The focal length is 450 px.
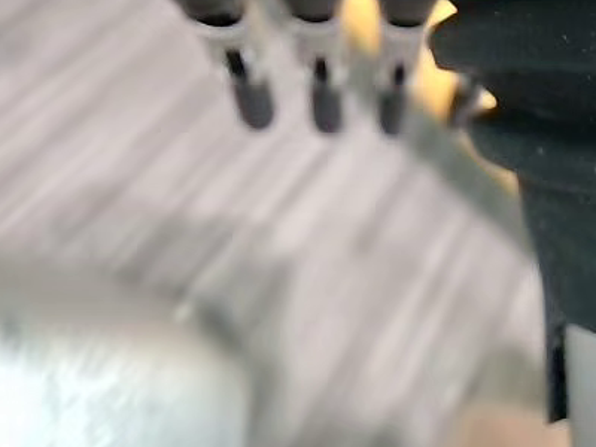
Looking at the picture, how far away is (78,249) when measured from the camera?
52.0 cm

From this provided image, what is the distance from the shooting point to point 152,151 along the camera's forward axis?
0.562 metres

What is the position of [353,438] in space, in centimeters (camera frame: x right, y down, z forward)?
(7.1, 26.8, 55.8)

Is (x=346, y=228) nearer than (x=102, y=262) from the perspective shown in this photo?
No

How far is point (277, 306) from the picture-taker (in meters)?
0.566

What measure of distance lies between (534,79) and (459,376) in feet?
2.080

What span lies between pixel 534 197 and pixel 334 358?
1.731 feet

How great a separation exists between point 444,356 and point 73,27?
63.5 cm

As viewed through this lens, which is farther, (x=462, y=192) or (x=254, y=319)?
(x=462, y=192)

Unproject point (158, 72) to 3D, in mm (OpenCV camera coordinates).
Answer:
(-173, -189, 584)

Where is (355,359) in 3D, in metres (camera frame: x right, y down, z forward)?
(0.075, 0.177, 0.579)

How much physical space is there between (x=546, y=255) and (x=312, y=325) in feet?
1.670

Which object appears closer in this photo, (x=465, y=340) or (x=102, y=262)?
(x=102, y=262)

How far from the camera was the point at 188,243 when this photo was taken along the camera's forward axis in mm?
551

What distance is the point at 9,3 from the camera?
0.553 metres

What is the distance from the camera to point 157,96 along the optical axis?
0.577 m

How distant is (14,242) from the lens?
1.657ft

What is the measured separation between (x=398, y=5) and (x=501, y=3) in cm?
5.2

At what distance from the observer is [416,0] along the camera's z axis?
10.3 cm

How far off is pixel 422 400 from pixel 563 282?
1.891ft

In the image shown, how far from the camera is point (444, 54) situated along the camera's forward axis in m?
0.074
